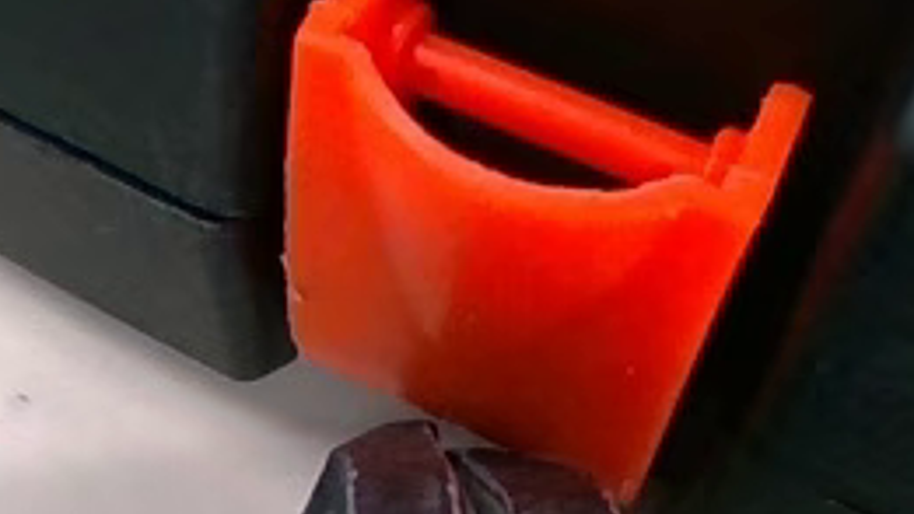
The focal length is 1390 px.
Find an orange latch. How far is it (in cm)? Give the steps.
Pixel: (541, 274)
Opposite edges: (287, 102), (727, 301)
Apparent size = √((727 − 287)² + (301 − 102)²) = 483 px
True size ≈ 2.6 cm
Depth = focal length × true size / apparent size = 1390 × 2.6 / 483 = 7.5 cm
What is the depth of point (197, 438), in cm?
11.5
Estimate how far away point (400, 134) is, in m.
0.069
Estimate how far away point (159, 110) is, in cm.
8.3
